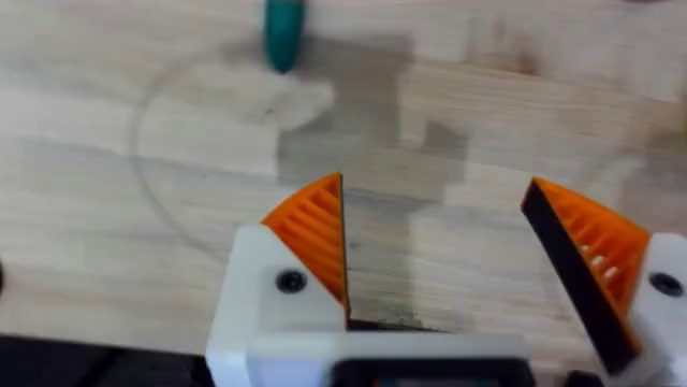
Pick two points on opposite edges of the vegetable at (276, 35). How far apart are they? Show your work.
Physical size ≈ 3.3 cm
Edge pixels: (263, 35), (300, 37)
Size in pixels = sqrt((300 - 263)^2 + (37 - 35)^2) = 37 px
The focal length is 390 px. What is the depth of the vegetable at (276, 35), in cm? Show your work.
Depth = focal length * physical size / size in pixels = 390 * 3.3 / 37 = 34.8 cm
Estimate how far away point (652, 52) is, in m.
0.40
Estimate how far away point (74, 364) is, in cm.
41.5
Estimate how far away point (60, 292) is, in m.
0.40
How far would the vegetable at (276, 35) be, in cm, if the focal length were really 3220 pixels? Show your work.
Depth = focal length * physical size / size in pixels = 3220 * 3.3 / 37 = 287.2 cm
